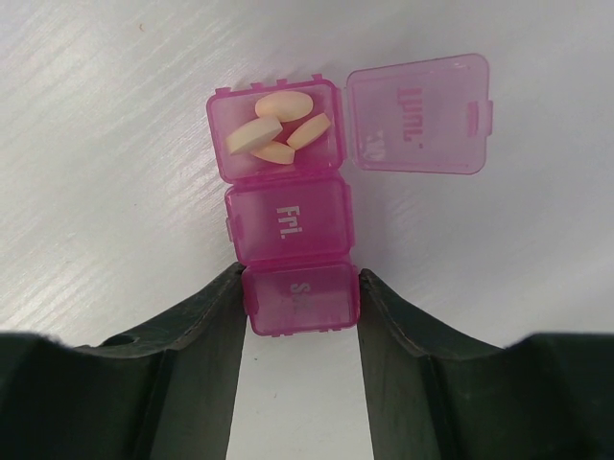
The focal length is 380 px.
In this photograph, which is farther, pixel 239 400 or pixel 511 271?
pixel 239 400

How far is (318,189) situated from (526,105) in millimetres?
77

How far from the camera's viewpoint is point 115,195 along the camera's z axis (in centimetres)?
13.9

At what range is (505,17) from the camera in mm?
117

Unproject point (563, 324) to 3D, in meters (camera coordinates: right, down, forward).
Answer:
(0.108, 0.040, 0.158)

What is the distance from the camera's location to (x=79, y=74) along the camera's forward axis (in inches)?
4.86

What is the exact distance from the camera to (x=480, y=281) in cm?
15.0

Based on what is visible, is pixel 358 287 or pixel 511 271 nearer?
pixel 358 287

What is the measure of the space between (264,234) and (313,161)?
1.10 inches

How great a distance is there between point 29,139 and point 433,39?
142 millimetres

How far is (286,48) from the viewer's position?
0.120 metres

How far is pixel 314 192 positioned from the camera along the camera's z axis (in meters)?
0.117

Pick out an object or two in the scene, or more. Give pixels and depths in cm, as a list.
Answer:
- pink pill box (292, 230): 12.1 cm

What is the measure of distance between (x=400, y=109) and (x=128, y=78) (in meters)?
0.090

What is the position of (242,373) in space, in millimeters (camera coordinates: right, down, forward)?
(-30, 65, 168)

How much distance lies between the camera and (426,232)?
0.143 metres

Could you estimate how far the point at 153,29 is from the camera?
0.389 ft

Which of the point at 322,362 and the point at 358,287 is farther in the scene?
the point at 322,362
